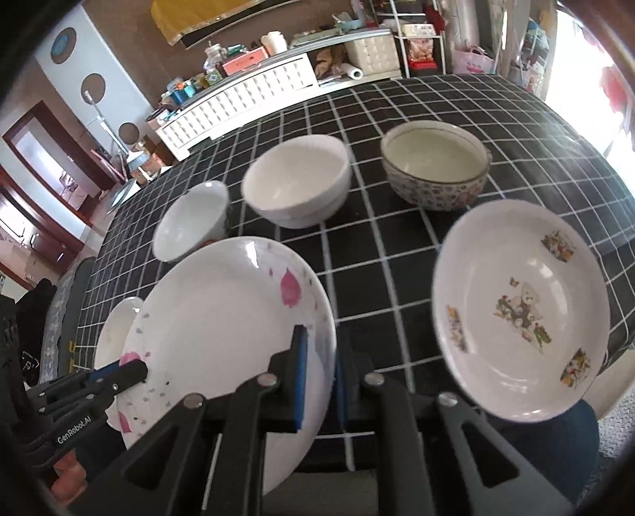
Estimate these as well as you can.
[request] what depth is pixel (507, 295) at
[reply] 14.5 centimetres.
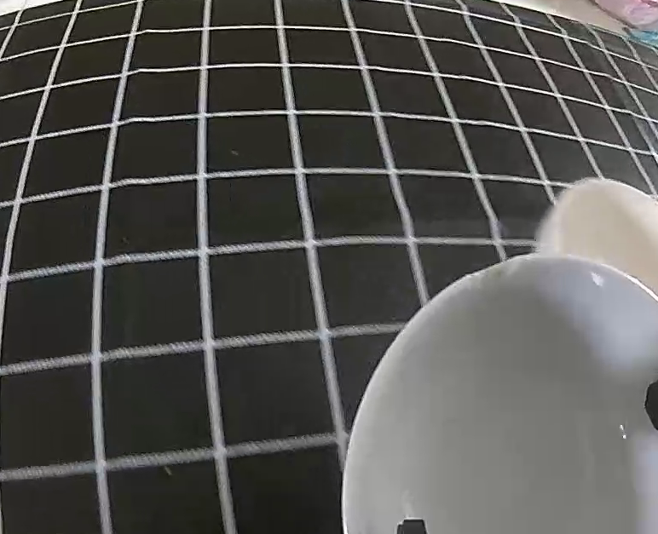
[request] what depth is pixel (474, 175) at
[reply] 28.2 centimetres.
